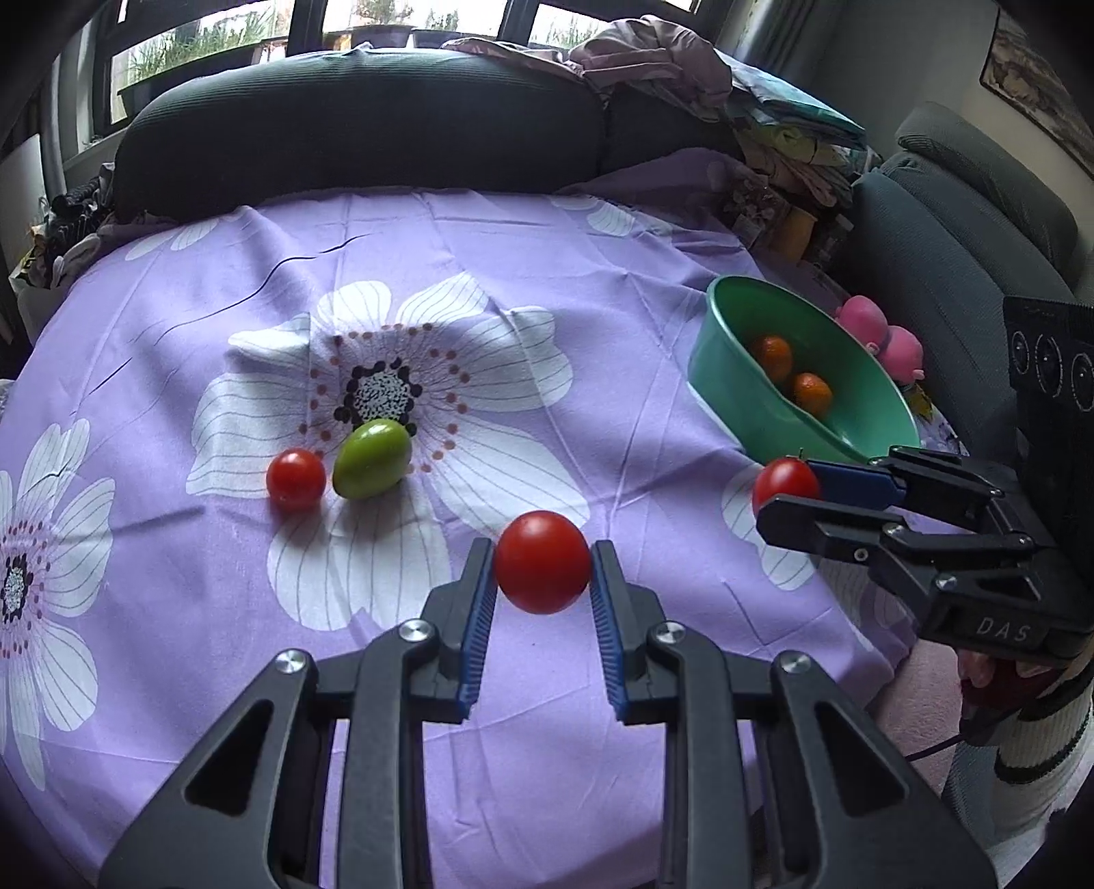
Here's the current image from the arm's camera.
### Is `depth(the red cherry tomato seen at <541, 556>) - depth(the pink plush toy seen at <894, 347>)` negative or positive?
negative

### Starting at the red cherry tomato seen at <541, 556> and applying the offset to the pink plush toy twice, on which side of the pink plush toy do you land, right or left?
right

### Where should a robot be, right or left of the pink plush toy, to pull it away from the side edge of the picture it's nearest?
left

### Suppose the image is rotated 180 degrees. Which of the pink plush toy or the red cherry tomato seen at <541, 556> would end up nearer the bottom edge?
the pink plush toy

